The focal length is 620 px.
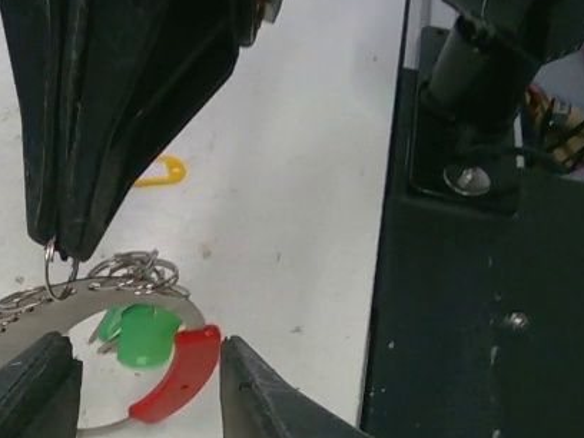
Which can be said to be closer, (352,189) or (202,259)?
(202,259)

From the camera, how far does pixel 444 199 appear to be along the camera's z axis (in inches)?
16.77

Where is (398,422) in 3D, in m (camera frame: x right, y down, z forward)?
(0.052, 0.102, 0.316)

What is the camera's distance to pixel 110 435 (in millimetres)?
278

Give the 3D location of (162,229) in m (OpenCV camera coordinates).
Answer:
(-0.078, 0.006, 0.369)

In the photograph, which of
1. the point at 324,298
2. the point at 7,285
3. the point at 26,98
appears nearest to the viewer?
the point at 26,98

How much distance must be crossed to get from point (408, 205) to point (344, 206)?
4.1cm

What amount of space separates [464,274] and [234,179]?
0.15 meters

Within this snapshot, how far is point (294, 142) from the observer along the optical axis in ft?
1.46

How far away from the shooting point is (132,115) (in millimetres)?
155

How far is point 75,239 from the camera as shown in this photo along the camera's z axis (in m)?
0.17

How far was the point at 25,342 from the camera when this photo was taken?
0.18 meters

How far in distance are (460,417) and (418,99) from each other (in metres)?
0.24

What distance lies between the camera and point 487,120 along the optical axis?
46.2 centimetres

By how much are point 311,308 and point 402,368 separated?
57 mm

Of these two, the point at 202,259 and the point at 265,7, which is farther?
the point at 202,259

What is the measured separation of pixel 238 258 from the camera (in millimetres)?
366

